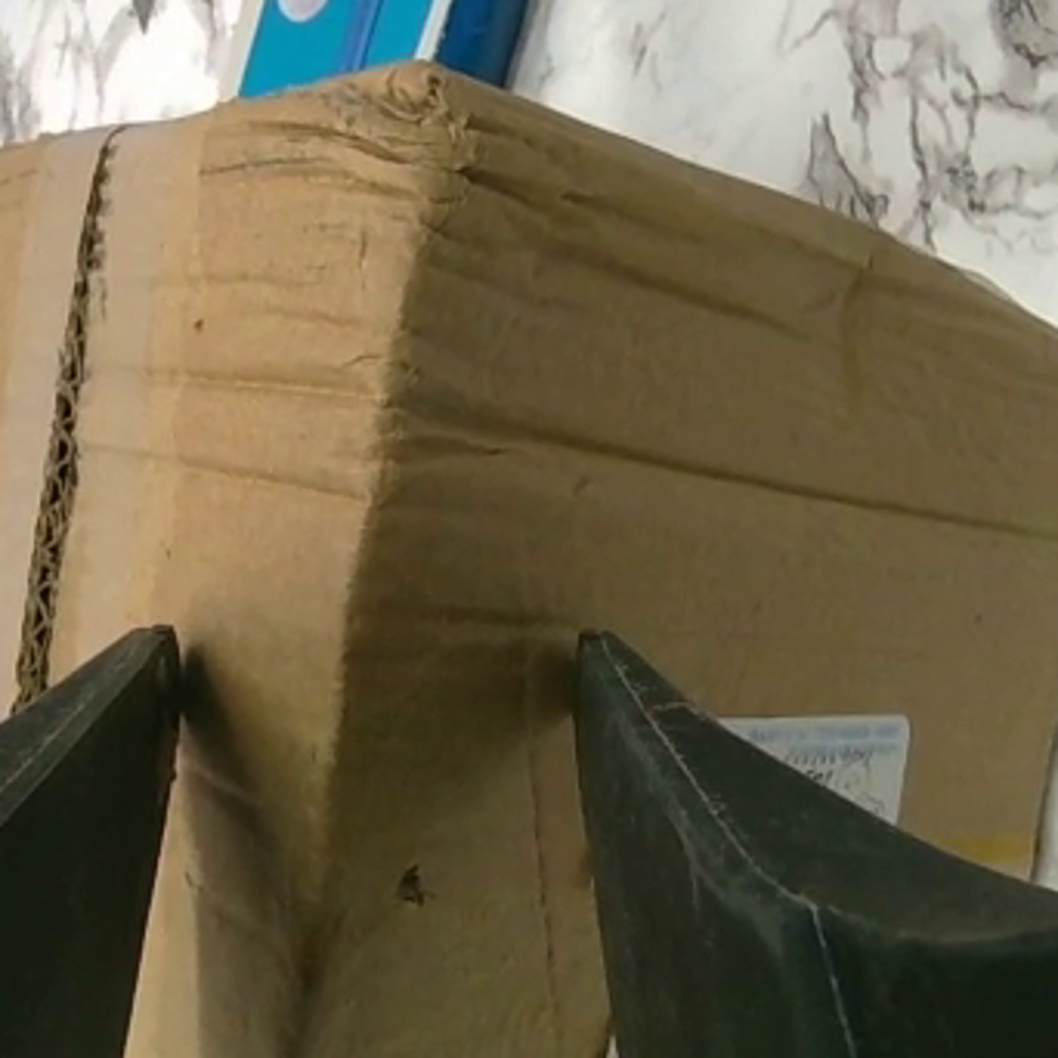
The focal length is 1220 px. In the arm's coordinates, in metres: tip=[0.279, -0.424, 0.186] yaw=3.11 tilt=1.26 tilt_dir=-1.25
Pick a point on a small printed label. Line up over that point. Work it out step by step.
Small printed label: pixel (855, 756)
Spot straight below the gripper: (374, 659)
Gap right in the picture ≈ 0.017 m
Gap up in the picture ≈ -0.010 m
Picture right, in the arm's axes = (cos(yaw), sin(yaw)) = (cos(3.11), sin(3.11)) = (-1.000, 0.032)
Picture up, in the arm's axes = (-sin(yaw), cos(yaw)) = (-0.032, -1.000)
Move = gap right · picture right + gap up · picture up = 0.017 · (-1.000, 0.032) + (-0.010) · (-0.032, -1.000) = (-0.017, 0.011) m
Target = tip + move = (0.279, -0.424) + (-0.017, 0.011) = (0.262, -0.413) m
Distance to move = √((-0.017)² + 0.011²) = 0.02025 m
Lined up before the move (within 0.02 m)? 0.02025 ≥ 0.02, so no
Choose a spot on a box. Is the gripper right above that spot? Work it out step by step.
Box: pixel (388, 382)
Spot straight below the gripper: (374, 659)
Gap right in the picture ≈ 0.024 m
Gap up in the picture ≈ 0.026 m
Picture right, in the arm's axes = (cos(yaw), sin(yaw)) = (cos(3.11), sin(3.11)) = (-1.000, 0.032)
Picture up, in the arm's axes = (-sin(yaw), cos(yaw)) = (-0.032, -1.000)
Move = gap right · picture right + gap up · picture up = 0.024 · (-1.000, 0.032) + 0.026 · (-0.032, -1.000) = (-0.025, -0.025) m
Target = tip + move = (0.279, -0.424) + (-0.025, -0.025) = (0.254, -0.449) m
Distance to move = √((-0.025)² + (-0.025)²) = 0.035 m
Lined up (within 0.02 m)? 0.035 ≥ 0.02, so no
